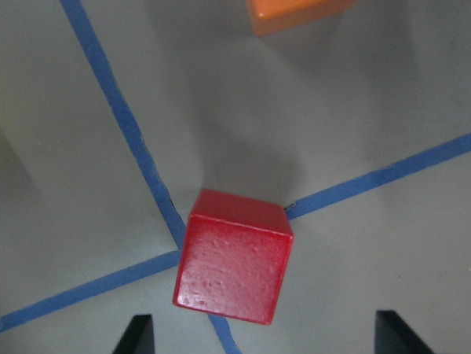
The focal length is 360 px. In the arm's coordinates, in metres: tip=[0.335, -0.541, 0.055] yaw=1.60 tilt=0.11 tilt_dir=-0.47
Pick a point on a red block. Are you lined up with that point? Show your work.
Red block: pixel (239, 236)
Spot straight below the gripper: (261, 304)
Offset right in the image ≈ -0.010 m
Offset up in the image ≈ 0.035 m
Image right, in the arm's axes = (cos(yaw), sin(yaw)) = (cos(1.60), sin(1.60)) = (-0.029, 1.000)
Image up, in the arm's axes = (-sin(yaw), cos(yaw)) = (-1.000, -0.029)
Move = offset right * image right + offset up * image up = -0.010 * (-0.029, 1.000) + 0.035 * (-1.000, -0.029) = (-0.035, -0.011) m
New position = tip + move = (0.335, -0.541) + (-0.035, -0.011) = (0.300, -0.552) m
Length of the move = sqrt((-0.035)^2 + (-0.011)^2) = 0.037 m
Lined up (within 0.02 m)? 0.037 >= 0.02, so no
